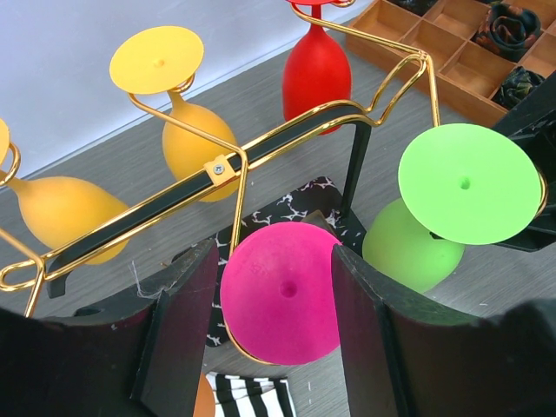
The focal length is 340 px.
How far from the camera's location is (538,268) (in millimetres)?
448

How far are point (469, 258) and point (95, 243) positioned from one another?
1.484 feet

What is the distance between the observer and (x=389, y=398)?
0.245ft

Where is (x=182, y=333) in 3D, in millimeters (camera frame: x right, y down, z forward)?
(-27, 35, 95)

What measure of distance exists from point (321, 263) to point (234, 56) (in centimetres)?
52.9

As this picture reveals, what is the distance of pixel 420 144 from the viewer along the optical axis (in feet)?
0.662

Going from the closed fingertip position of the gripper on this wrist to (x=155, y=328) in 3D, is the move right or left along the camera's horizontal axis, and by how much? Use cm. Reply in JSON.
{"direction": "left", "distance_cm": 2.5}

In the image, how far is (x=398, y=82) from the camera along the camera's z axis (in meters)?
0.575

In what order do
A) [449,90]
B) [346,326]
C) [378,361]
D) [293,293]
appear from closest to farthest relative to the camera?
1. [378,361]
2. [346,326]
3. [293,293]
4. [449,90]

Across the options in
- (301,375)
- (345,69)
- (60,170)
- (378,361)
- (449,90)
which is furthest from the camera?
(60,170)

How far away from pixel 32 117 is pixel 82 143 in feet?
0.288

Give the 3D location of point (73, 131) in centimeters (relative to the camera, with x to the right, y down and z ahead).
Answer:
(-34.6, -13.3, 56.9)

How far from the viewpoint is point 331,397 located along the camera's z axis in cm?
41.8

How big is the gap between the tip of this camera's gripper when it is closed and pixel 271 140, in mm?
104

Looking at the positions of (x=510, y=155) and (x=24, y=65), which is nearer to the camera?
(x=510, y=155)

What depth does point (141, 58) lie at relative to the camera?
26.3 centimetres

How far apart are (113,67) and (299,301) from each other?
22.8 centimetres

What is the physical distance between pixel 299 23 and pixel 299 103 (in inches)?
13.19

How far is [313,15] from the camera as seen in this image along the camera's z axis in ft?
0.982

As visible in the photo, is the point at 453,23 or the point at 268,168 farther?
the point at 453,23

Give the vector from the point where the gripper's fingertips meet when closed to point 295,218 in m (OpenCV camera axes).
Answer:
(0.027, -0.005, 0.336)

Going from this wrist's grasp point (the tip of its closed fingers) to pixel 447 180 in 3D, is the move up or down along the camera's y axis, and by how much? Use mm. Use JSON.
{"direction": "up", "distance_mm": 34}

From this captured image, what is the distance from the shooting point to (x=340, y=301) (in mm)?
124

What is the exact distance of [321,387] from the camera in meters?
0.423

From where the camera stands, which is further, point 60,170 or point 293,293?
point 60,170

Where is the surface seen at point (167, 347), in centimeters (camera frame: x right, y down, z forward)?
(-2.7, 3.3, 8.3)

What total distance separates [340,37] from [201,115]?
412 mm
